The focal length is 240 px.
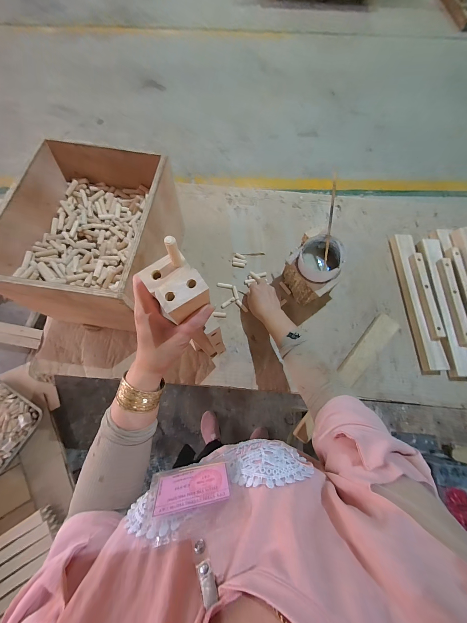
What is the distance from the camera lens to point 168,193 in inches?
20.09

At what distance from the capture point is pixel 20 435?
44.25 inches

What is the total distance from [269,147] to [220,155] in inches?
16.35

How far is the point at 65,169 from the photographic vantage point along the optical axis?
1.786 feet

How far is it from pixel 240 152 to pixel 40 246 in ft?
6.289

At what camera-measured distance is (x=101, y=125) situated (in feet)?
6.892

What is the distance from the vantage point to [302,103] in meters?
2.158

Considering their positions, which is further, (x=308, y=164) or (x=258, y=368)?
(x=308, y=164)

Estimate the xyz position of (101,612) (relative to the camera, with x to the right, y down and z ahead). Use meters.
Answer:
(-0.100, 0.229, 0.183)

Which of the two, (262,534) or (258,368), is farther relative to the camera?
(258,368)

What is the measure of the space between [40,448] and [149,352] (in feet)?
4.453

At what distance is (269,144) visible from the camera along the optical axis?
1.993 meters

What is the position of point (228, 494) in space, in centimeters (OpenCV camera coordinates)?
(-0.5, 18.7, 24.8)

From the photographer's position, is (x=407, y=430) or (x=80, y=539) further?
(x=407, y=430)

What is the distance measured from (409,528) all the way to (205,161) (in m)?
2.222

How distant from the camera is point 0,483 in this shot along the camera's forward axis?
1.145 meters

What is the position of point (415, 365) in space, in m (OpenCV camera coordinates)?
(0.454, 0.135, 0.605)

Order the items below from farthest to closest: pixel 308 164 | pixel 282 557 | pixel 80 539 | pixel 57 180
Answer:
pixel 308 164 > pixel 57 180 > pixel 80 539 > pixel 282 557

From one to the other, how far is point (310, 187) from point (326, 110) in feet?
3.159

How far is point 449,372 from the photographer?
1.947 ft

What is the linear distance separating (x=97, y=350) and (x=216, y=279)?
1.136 ft

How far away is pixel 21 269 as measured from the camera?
46.8cm

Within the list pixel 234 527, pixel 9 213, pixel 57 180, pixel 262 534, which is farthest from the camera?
pixel 57 180
